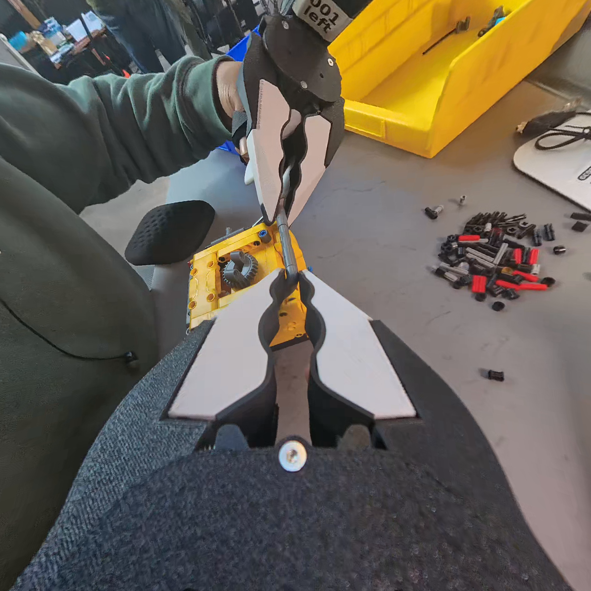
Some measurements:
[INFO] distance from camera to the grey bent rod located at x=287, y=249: 158 millimeters
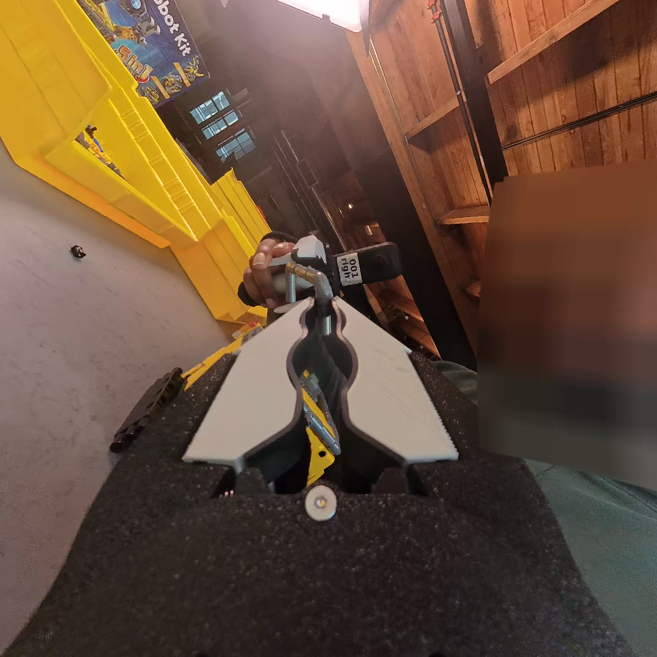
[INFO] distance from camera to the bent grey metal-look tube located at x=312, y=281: 144 millimeters
